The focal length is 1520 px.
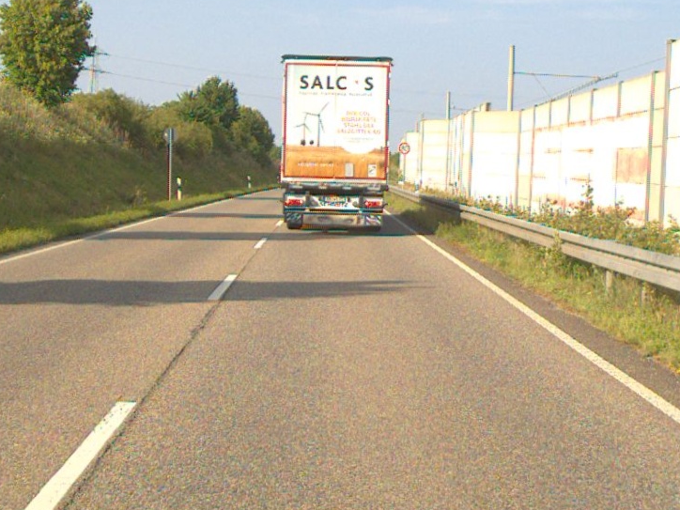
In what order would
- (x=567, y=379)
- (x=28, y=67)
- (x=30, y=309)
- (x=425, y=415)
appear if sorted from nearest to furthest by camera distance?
1. (x=425, y=415)
2. (x=567, y=379)
3. (x=30, y=309)
4. (x=28, y=67)

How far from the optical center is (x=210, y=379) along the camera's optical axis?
10921mm

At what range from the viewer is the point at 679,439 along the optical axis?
888 cm

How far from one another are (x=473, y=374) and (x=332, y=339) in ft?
7.75

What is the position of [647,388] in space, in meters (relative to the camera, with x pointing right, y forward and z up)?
(2.22, 10.99, -0.91)

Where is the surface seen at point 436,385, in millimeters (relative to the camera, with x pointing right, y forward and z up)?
(691, 10915, -890)

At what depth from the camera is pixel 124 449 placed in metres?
8.19

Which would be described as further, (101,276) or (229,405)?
(101,276)

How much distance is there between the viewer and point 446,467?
25.8ft

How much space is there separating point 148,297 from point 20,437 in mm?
9167

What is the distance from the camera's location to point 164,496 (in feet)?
22.9

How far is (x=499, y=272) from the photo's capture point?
23.5 metres

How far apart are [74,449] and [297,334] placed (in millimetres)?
6172

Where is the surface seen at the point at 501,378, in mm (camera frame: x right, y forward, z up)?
(1221, 11578, -888)

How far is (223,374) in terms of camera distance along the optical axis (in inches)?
440

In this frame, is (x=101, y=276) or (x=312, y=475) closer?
(x=312, y=475)

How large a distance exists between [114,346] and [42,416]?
3567mm

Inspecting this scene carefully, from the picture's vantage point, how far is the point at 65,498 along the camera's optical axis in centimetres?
691

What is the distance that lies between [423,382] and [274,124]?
24139 millimetres

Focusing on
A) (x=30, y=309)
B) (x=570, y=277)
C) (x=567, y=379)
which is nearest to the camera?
(x=567, y=379)

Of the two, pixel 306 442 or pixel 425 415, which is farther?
pixel 425 415

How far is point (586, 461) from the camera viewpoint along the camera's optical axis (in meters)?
8.16

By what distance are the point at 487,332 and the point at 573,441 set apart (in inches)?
232
